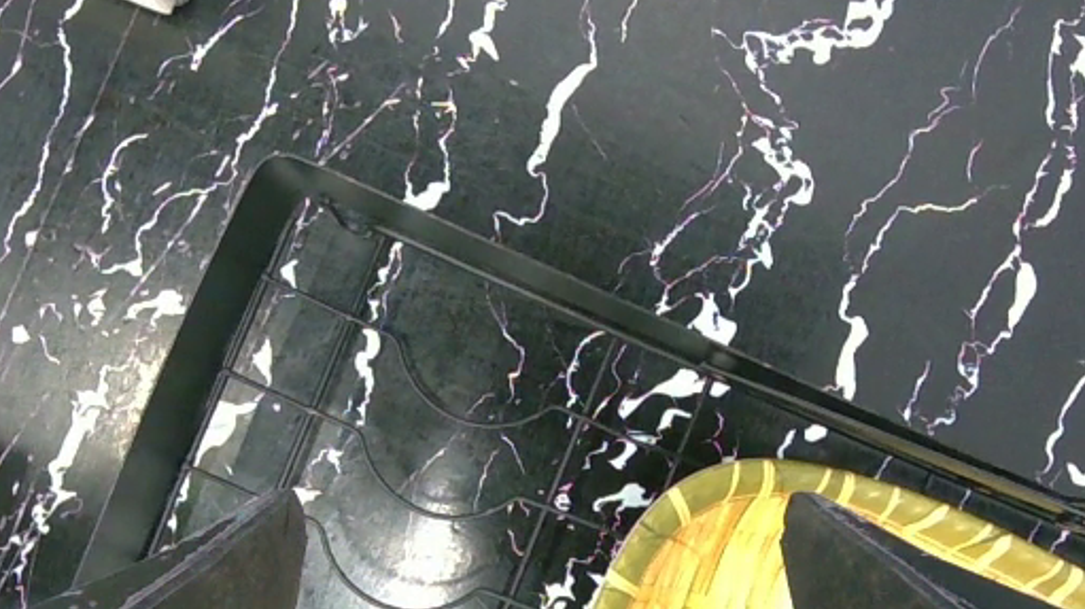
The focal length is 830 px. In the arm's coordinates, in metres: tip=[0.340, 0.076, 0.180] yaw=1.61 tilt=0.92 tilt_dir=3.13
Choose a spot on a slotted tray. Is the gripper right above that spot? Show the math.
Slotted tray: pixel (472, 419)
Where the gripper would land: (518, 474)
Offset right in the image ≈ -0.017 m
Offset up in the image ≈ 0.022 m
Image right, in the arm's axes = (cos(yaw), sin(yaw)) = (cos(1.61), sin(1.61)) = (-0.039, 0.999)
Image up, in the arm's axes = (-sin(yaw), cos(yaw)) = (-0.999, -0.039)
Move = offset right × image right + offset up × image up = -0.017 × (-0.039, 0.999) + 0.022 × (-0.999, -0.039) = (-0.021, -0.018) m
Target = tip + move = (0.340, 0.076) + (-0.021, -0.018) = (0.319, 0.058) m
Distance to move = √((-0.021)² + (-0.018)²) = 0.028 m
Lined up (within 0.02 m)? 0.028 ≥ 0.02, so no
